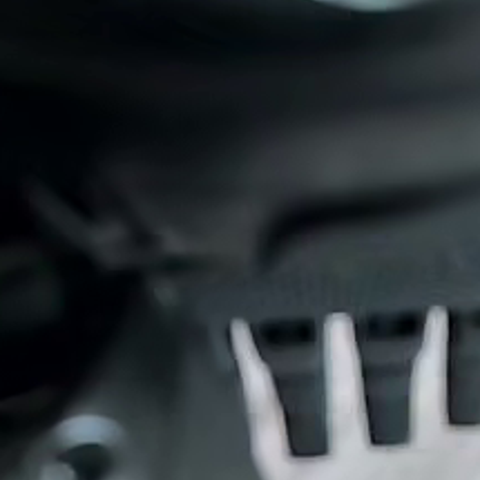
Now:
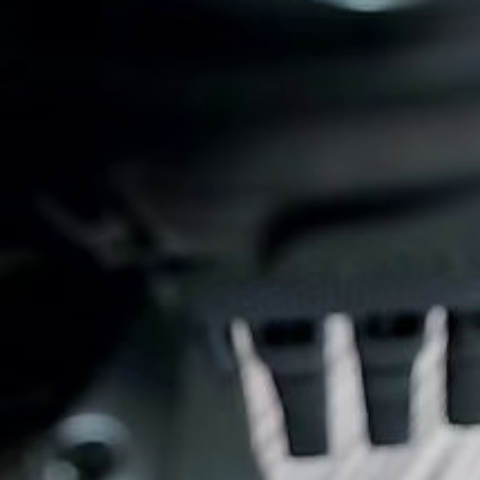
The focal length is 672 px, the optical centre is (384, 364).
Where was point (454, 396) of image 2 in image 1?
on the gripper
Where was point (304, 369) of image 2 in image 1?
on the gripper
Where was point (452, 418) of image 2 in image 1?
on the gripper
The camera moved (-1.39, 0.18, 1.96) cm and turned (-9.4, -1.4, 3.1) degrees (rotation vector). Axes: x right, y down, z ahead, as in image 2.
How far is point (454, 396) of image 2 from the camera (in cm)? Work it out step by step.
Match in image 1: it moves with the camera, so can't triangulate
Estimated depth ≈ 12.2 cm
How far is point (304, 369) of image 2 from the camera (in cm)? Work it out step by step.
Match in image 1: it moves with the camera, so can't triangulate
Estimated depth ≈ 10.2 cm
